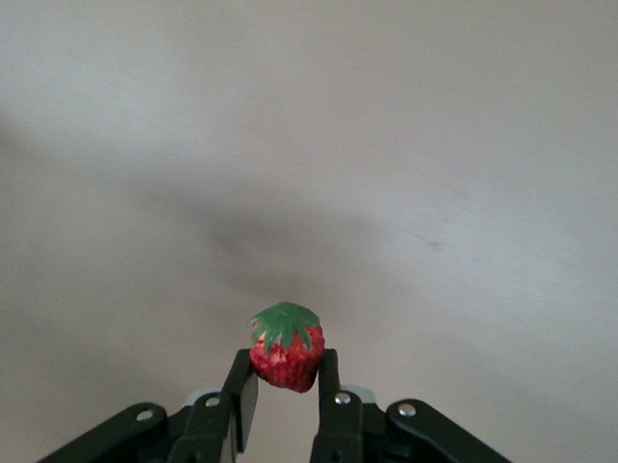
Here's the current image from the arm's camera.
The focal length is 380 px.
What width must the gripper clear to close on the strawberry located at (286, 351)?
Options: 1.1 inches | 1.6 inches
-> 1.1 inches
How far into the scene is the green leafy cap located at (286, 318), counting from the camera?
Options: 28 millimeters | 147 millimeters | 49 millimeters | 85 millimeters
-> 147 millimeters
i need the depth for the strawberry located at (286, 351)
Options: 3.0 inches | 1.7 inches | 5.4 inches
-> 5.4 inches
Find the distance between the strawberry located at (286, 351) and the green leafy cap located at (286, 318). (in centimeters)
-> 1.4 centimeters
